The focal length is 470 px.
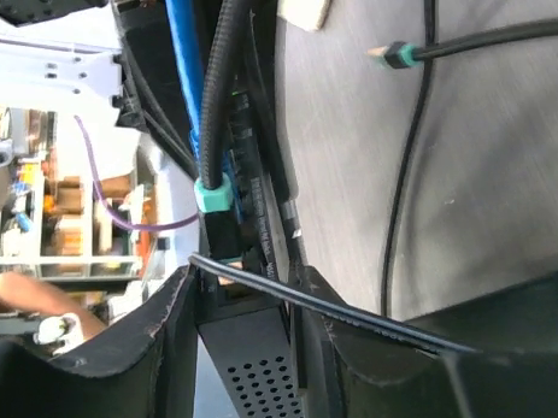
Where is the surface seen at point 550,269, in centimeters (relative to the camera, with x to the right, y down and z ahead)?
(11.6, 2.6, 20.6)

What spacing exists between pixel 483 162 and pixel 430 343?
176 millimetres

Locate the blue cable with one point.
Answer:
(177, 39)

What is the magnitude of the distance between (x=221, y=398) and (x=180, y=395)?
0.553 metres

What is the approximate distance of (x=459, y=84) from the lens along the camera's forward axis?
257 mm

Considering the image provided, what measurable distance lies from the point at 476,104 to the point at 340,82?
0.143 m

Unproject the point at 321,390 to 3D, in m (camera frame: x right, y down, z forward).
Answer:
(0.009, 0.038, 0.097)

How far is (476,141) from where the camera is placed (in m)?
0.245

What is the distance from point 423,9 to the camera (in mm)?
284

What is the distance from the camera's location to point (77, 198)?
3847 millimetres

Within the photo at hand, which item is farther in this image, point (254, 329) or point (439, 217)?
point (439, 217)

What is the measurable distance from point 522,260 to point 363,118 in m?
0.158

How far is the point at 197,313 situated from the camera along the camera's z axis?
0.444ft

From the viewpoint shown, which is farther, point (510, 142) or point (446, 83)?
point (446, 83)

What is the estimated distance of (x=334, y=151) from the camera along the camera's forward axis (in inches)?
14.76

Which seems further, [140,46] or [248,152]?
[140,46]

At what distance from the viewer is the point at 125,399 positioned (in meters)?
0.064

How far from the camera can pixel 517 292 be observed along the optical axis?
0.180 meters
